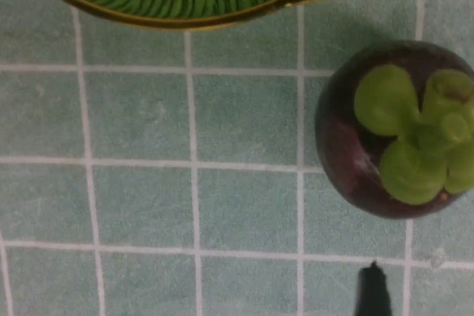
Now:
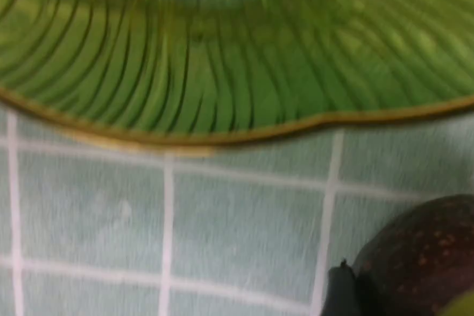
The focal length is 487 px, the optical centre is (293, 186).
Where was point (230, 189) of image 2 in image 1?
[232, 85]
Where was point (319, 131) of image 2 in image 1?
[277, 5]
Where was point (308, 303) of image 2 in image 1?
[294, 163]
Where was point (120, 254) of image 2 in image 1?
[160, 145]
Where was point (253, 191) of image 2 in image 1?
[249, 84]
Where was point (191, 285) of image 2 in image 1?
[212, 162]
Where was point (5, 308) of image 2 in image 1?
[81, 199]
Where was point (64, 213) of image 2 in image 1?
[119, 119]
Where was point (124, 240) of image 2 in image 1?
[162, 134]
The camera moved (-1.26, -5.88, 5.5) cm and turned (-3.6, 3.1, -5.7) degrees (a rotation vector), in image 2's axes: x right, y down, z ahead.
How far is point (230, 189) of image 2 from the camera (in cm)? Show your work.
In image 1: (232, 85)
Lens distortion: small
Without the rotation = (232, 85) rotated by (3.6, -3.1, 5.7) degrees = (216, 45)
Parallax in y = 45 - 189 = -144 px
Pixels from centre = 45 - 186 = -141 px
Depth = (focal length · move down - pixels from centre · move ahead) / parallax = (487 · (-5.88) - (-141) · 5.5) / (-144) = (-2863.56 - (-775.5)) / (-144) = -2088.06 / (-144) = 14.5 cm
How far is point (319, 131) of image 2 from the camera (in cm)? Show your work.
In image 1: (277, 5)
Lens distortion: small
Without the rotation = (277, 5) rotated by (3.6, -3.1, 5.7) degrees = (270, -33)
Parallax in y = -33 - 131 = -164 px
Pixels from centre = -33 - 186 = -219 px
Depth = (focal length · move down - pixels from centre · move ahead) / parallax = (487 · (-5.88) - (-219) · 5.5) / (-164) = (-2863.56 - (-1204.5)) / (-164) = -1659.06 / (-164) = 10.1 cm
